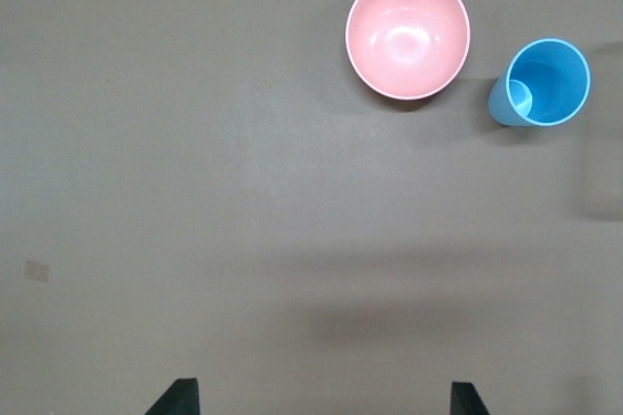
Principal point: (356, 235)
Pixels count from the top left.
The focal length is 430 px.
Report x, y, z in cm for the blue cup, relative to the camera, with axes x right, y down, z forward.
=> (21.3, -16.6, 48.7)
